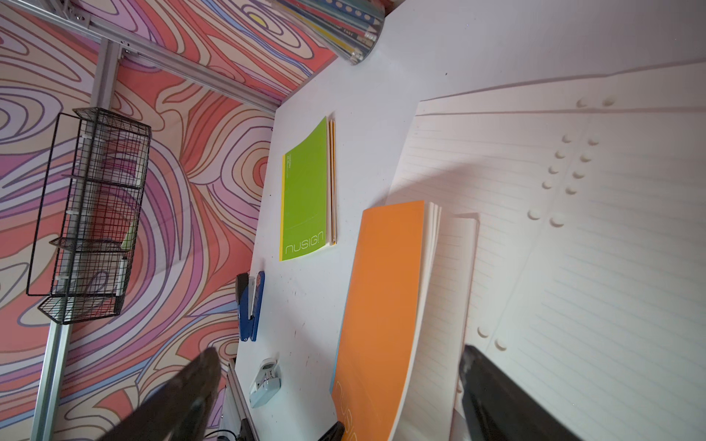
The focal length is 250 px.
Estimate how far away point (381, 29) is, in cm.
36.1
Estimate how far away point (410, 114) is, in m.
0.287
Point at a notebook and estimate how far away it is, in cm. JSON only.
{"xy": [574, 161], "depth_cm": 15.9}
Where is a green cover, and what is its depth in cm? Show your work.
Location: (305, 164)
Edge pixels: (303, 254), (304, 139)
Size in pixels = sqrt((304 - 303)^2 + (254 - 139)^2) = 115 px
Real size ≈ 21.2 cm
Depth = focal length * real size / size in pixels = 250 * 21.2 / 115 = 46.1 cm
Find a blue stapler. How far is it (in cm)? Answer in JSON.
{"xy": [251, 285], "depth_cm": 58.9}
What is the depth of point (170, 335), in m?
0.656
